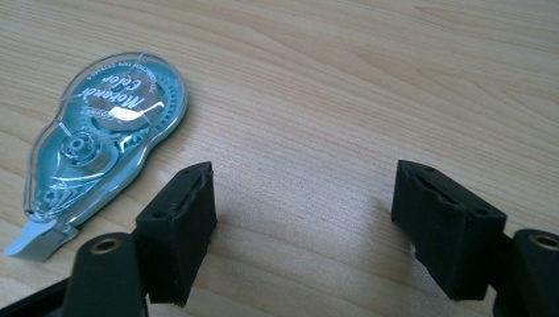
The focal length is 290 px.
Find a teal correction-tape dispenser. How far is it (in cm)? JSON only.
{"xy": [123, 102], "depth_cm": 12.0}
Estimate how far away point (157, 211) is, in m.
0.065
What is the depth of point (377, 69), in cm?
15.0
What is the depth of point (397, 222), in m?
0.107
